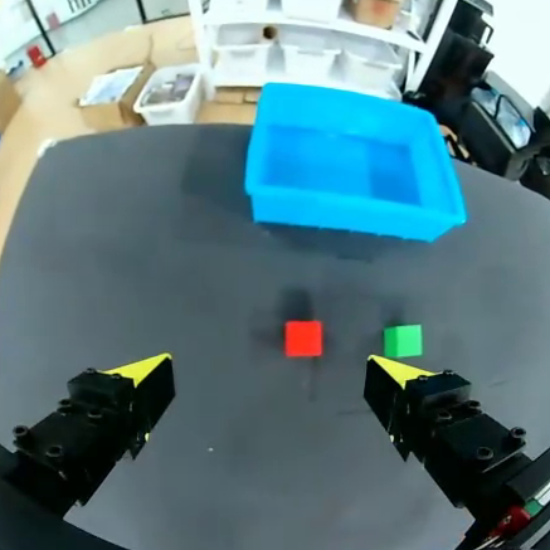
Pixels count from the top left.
If this photo were mirrored by mistake, on which side of the red cube near (303, 334) would the small green cube near (402, 340) appear, left or right?
[A] left
[B] right
Answer:
[A] left
If you rotated the image a full 360 degrees, which side of the red cube near (303, 334) would the small green cube near (402, 340) be on, right or left?
[A] left
[B] right
Answer:
[B] right
